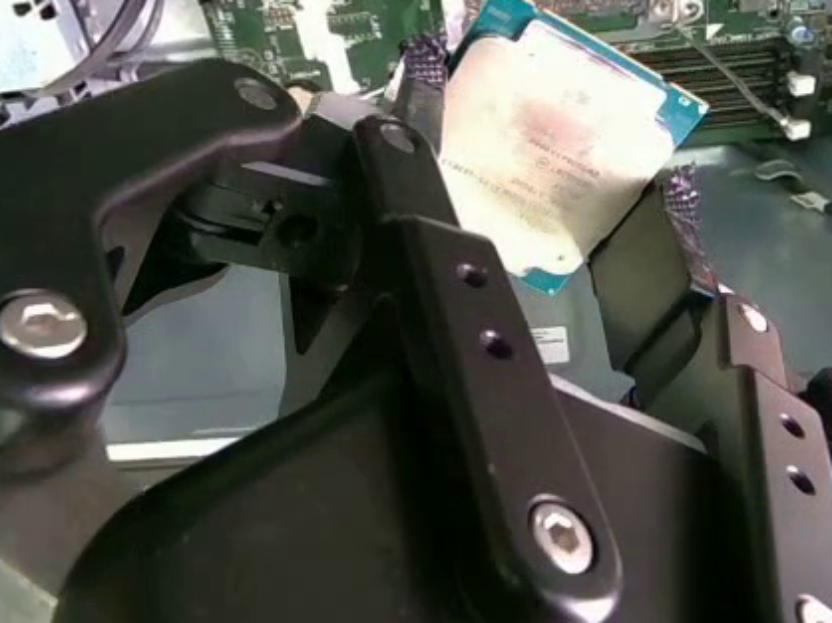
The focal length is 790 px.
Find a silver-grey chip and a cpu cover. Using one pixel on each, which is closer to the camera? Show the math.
Silver-grey chip: pixel (560, 160), depth ≈ 14.7 cm
Cpu cover: pixel (315, 10), depth ≈ 25.8 cm
Compare the depths: 14.7 < 25.8
Closer: silver-grey chip
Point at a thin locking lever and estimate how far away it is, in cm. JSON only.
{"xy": [763, 104], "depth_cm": 32.2}
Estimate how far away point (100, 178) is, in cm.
7.8
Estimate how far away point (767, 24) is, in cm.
30.7
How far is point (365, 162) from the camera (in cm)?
10.4
